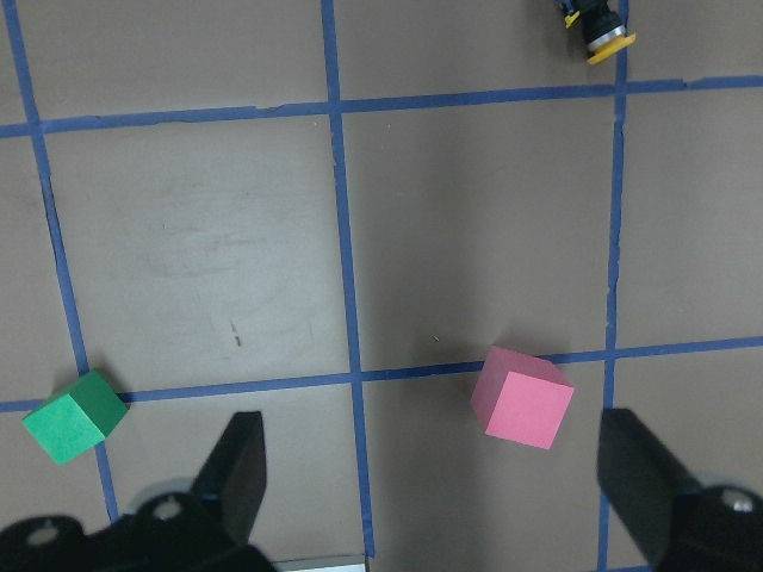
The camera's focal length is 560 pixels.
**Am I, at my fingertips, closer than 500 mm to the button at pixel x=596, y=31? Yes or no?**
Yes

